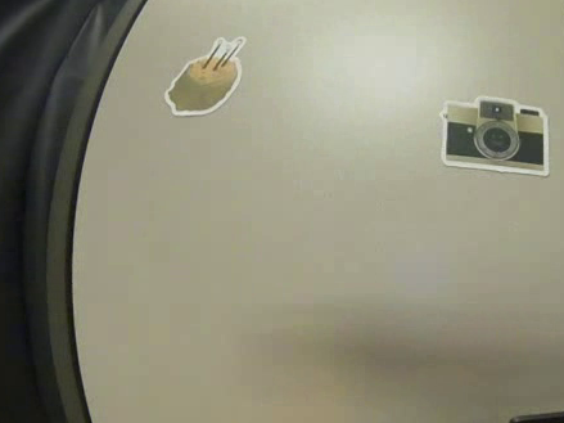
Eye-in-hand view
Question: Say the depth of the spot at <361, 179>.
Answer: 16.5 cm.

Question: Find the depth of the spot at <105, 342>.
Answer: Somewhere near 18.0 cm.

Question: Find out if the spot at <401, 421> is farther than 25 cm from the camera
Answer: no

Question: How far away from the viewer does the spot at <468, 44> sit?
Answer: Close to 16.9 cm.

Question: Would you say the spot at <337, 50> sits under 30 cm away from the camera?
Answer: yes

